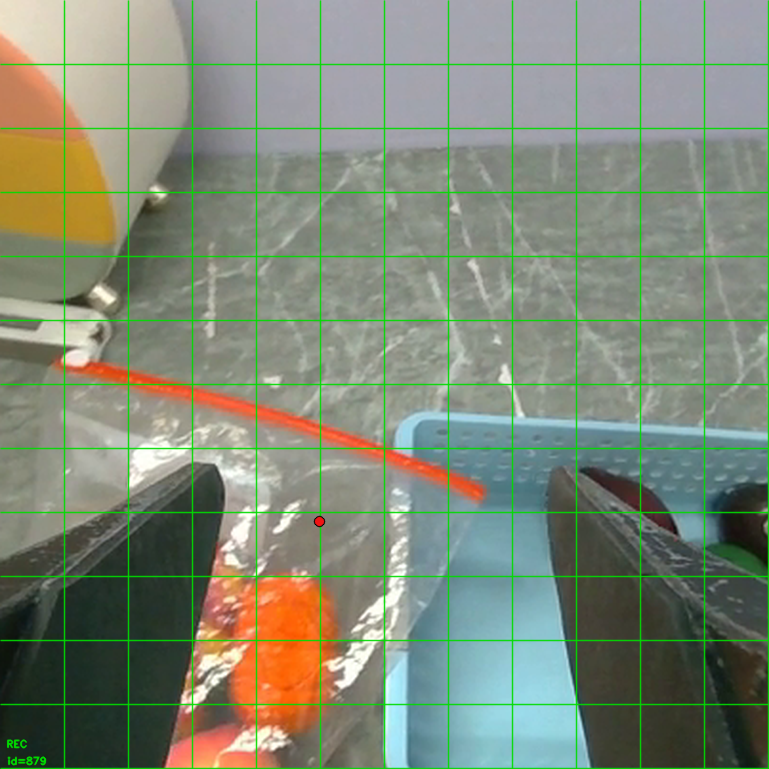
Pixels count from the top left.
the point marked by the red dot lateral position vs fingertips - 0.053m to the left
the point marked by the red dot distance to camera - 0.407m
